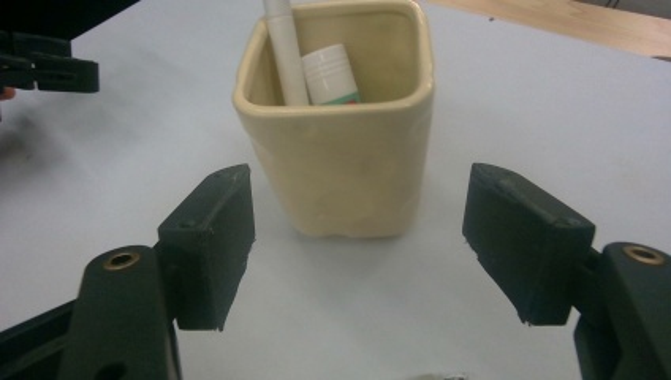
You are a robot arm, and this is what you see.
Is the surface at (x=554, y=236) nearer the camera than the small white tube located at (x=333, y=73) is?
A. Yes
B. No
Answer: A. Yes
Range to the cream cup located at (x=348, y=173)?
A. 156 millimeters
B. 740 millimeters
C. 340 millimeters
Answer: A. 156 millimeters
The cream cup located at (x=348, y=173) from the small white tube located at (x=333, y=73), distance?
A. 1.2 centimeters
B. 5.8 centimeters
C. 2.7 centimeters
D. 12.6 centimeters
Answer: B. 5.8 centimeters
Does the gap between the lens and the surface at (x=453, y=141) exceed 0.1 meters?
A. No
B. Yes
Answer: B. Yes
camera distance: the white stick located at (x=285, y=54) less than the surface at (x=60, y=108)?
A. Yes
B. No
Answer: A. Yes
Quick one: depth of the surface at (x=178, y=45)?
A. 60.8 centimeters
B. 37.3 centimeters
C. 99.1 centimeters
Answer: B. 37.3 centimeters
